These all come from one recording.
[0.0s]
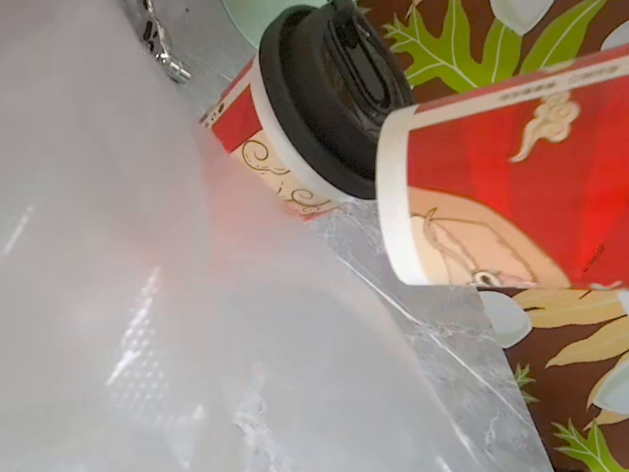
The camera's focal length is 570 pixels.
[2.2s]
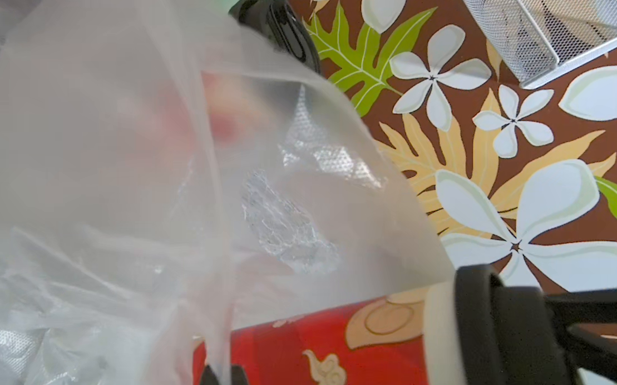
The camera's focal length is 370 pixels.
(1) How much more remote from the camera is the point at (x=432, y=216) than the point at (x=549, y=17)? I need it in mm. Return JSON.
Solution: {"answer_mm": 122}
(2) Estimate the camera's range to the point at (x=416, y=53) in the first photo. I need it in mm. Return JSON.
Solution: {"answer_mm": 755}
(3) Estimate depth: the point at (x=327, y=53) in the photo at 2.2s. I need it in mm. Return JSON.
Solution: {"answer_mm": 747}
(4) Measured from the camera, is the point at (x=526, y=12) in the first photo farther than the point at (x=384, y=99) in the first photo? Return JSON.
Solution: {"answer": true}
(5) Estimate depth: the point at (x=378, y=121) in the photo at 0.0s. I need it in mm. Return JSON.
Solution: {"answer_mm": 251}
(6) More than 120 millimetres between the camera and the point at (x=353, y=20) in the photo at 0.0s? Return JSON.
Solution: {"answer": true}
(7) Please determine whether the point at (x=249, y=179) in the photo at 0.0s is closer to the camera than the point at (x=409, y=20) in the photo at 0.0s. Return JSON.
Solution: {"answer": true}
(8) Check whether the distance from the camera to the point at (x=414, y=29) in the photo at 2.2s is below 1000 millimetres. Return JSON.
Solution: {"answer": true}
